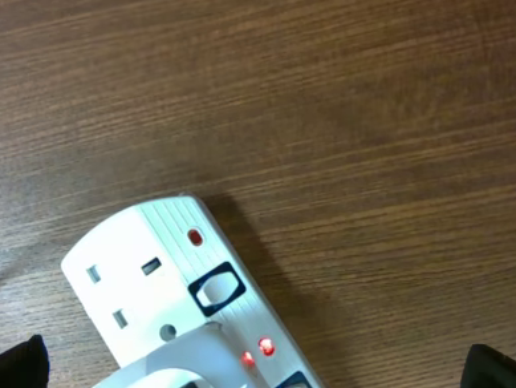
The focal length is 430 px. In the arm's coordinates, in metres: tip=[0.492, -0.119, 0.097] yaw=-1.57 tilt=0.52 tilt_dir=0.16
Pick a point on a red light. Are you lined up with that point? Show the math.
Red light: at (267, 346)
Where the gripper would land: (274, 306)
Gap right in the image ≈ -0.002 m
Gap up in the image ≈ -0.015 m
Image right, in the arm's axes = (cos(yaw), sin(yaw)) = (cos(-1.57), sin(-1.57)) = (0.001, -1.000)
Image up, in the arm's axes = (-sin(yaw), cos(yaw)) = (1.000, 0.001)
Move = gap right · image right + gap up · image up = -0.002 · (0.001, -1.000) + (-0.015) · (1.000, 0.001) = (-0.015, 0.002) m
Target = tip + move = (0.492, -0.119) + (-0.015, 0.002) = (0.477, -0.117) m
Distance to move = √((-0.015)² + 0.002²) = 0.015 m
Lined up (within 0.02 m)? 0.015 < 0.02, so yes
